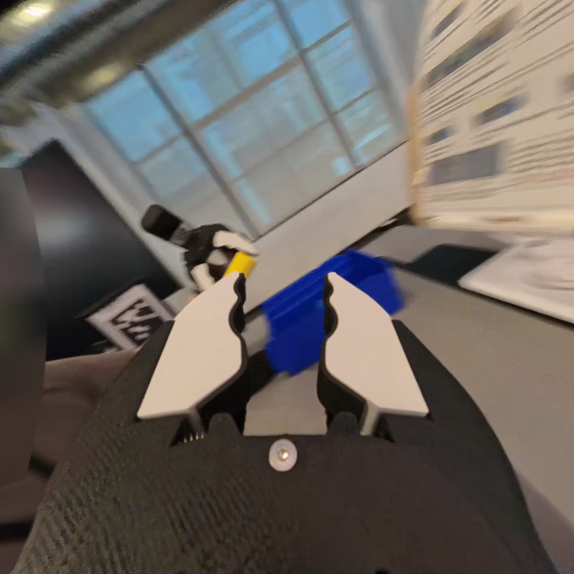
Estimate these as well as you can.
The distance between the lens and the surface at (56, 177) is 1.21 m.
Of the surface at (343, 38) and the surface at (244, 388), the one nearer the lens is the surface at (244, 388).
Seen from the camera, the surface at (467, 74) lies at a depth of 0.29 m.
Straight-line distance, the surface at (467, 74) to the surface at (244, 388): 0.43 m.
